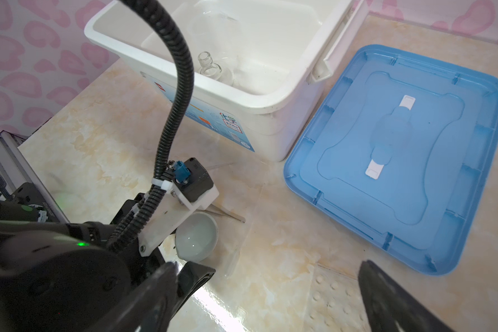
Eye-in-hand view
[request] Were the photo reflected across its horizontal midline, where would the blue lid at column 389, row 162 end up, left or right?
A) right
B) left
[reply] A
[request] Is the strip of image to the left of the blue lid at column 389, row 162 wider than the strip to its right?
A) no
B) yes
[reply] B
